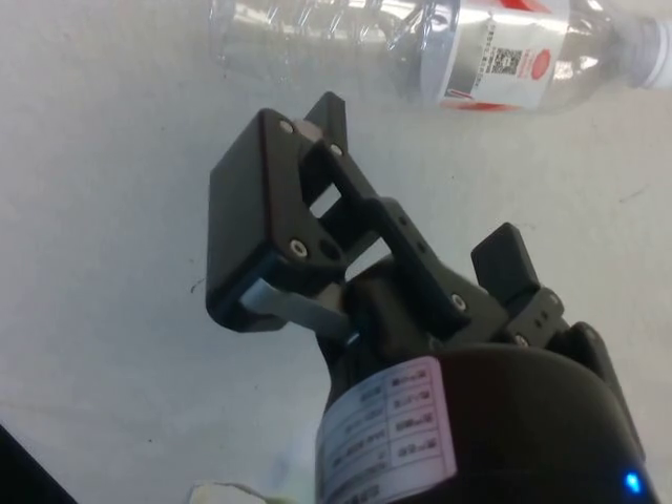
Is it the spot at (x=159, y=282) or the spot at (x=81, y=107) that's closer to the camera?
The spot at (x=81, y=107).
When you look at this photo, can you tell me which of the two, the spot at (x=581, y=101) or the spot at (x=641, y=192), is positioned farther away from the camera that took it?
The spot at (x=641, y=192).
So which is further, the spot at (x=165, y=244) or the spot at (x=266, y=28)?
The spot at (x=165, y=244).
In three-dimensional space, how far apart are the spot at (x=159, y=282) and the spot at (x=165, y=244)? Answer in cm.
Approx. 3.9 cm.
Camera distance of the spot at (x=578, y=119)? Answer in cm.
Approx. 37.1 cm.
